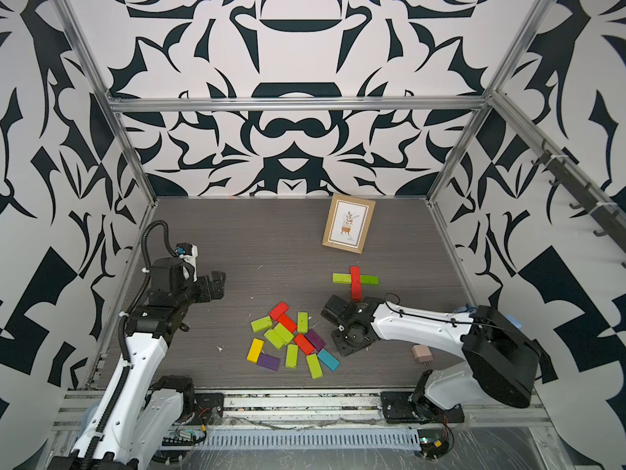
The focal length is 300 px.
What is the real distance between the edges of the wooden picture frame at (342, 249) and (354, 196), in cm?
19.3
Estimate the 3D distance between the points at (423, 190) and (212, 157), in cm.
88.2
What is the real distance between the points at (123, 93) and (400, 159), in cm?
99.6
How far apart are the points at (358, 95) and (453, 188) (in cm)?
53.9
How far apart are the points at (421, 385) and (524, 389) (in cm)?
27.5
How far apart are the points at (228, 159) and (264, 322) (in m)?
0.612
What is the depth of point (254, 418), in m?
0.743
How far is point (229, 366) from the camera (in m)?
0.828
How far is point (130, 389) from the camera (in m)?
0.451
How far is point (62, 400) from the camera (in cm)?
77.1
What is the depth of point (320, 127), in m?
1.027
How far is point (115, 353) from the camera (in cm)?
85.2
